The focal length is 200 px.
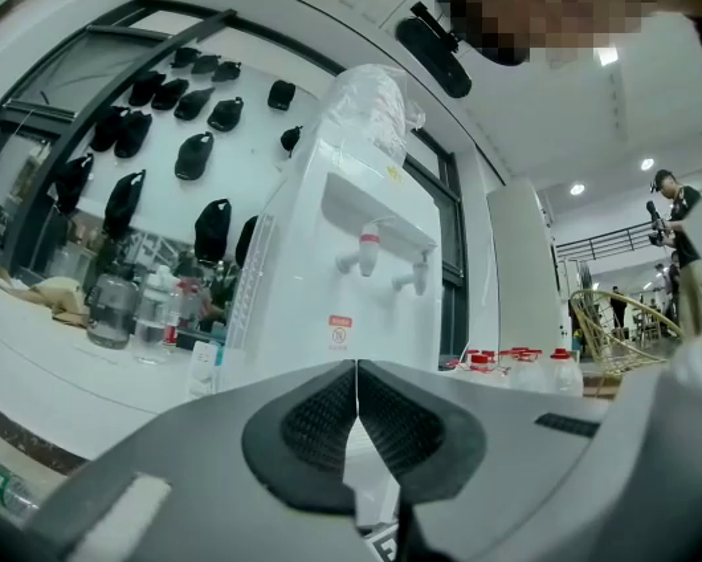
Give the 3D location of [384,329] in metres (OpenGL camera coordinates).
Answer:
(0.049, -0.071, -0.287)

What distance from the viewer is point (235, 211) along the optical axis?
2.465 feet

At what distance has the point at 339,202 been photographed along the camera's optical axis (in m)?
0.25

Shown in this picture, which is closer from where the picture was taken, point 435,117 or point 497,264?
point 497,264

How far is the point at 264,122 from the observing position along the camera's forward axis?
2.744ft

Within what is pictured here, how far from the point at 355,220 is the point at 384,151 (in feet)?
0.70

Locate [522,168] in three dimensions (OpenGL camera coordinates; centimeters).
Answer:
(251.3, 157.6, -210.3)

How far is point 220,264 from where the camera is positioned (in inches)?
28.53

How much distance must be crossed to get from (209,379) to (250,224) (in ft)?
1.88

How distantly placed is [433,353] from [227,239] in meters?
0.82

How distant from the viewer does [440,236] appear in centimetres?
36.8

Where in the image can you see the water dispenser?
[335,229]

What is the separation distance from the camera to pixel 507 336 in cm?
121.1

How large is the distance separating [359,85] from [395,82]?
184 millimetres

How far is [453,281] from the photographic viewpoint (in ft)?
4.95

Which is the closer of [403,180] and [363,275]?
[363,275]

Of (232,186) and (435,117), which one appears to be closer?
(232,186)

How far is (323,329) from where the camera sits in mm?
226
